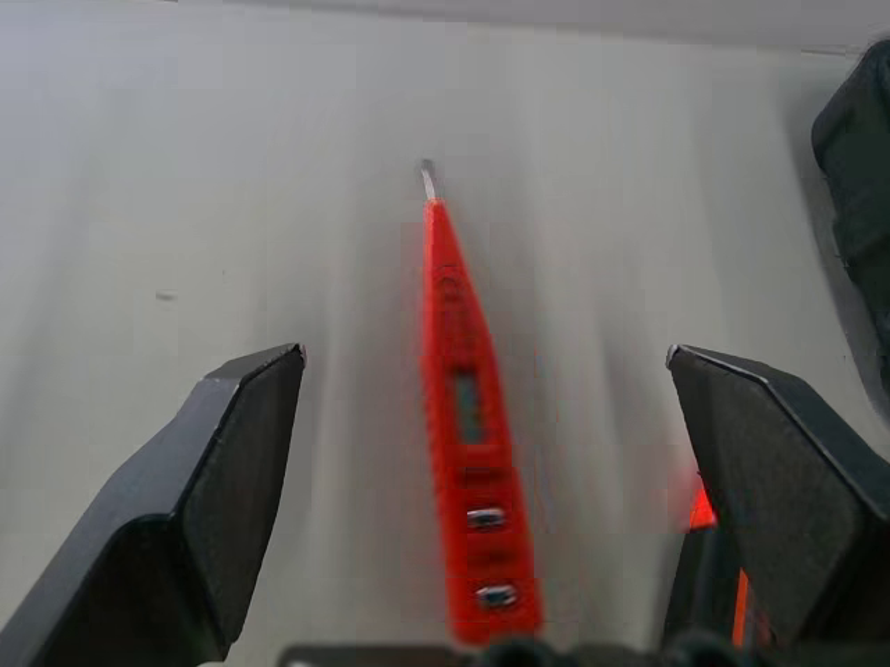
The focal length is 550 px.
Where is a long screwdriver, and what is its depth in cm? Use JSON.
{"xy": [492, 587], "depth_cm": 9.9}
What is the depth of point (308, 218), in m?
0.143
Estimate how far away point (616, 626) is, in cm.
10.8
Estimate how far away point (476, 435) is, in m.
0.111
